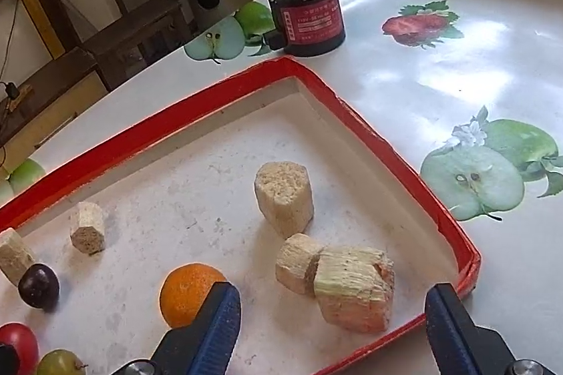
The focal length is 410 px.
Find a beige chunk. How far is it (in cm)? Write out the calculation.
Location: (354, 278)
Opposite edges: (351, 330), (355, 248)
Size in pixels = √((355 − 351)² + (330 − 248)²) = 82 px
Physical size ≈ 3.4 cm
Distance = focal length × physical size / size in pixels = 410 × 3.4 / 82 = 17.0 cm
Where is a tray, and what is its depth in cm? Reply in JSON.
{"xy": [172, 181], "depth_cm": 25.9}
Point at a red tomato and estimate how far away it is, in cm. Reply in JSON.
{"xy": [17, 335], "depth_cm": 17.1}
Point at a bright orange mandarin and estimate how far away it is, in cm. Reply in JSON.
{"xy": [187, 284], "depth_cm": 17.1}
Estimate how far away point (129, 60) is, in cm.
151.7
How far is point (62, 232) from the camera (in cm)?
24.8
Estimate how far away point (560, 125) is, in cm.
23.4
